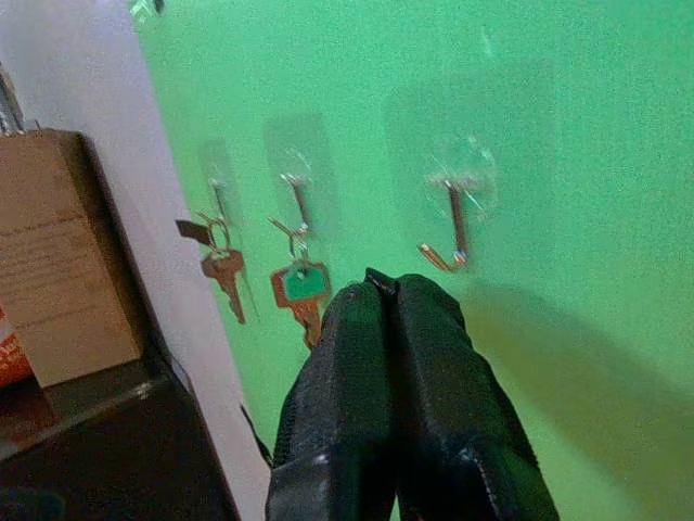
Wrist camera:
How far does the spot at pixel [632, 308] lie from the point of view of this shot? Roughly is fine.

Looks like 0.09 m.

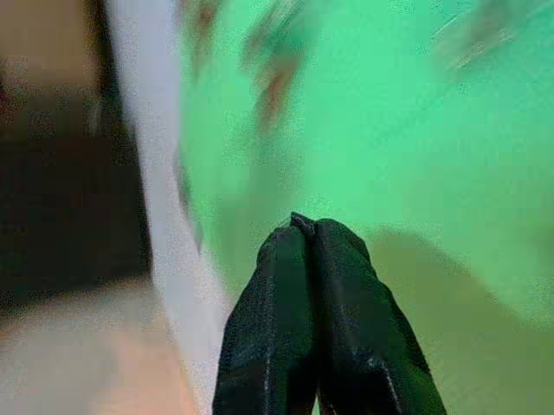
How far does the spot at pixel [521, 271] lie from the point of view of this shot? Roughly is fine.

Looks like 0.10 m.

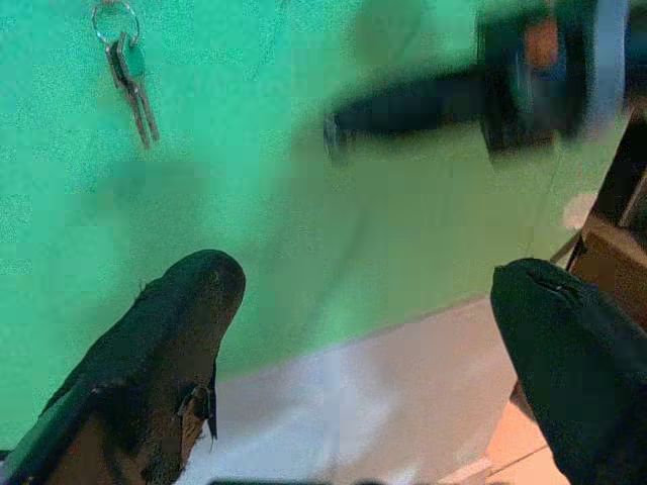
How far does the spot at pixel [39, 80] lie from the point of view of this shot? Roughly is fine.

Looks like 0.19 m.

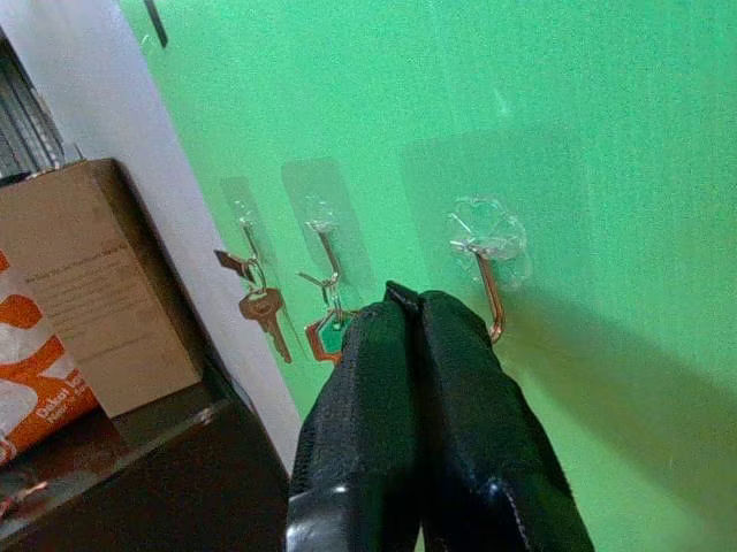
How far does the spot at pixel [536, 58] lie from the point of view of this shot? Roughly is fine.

Looks like 0.08 m.

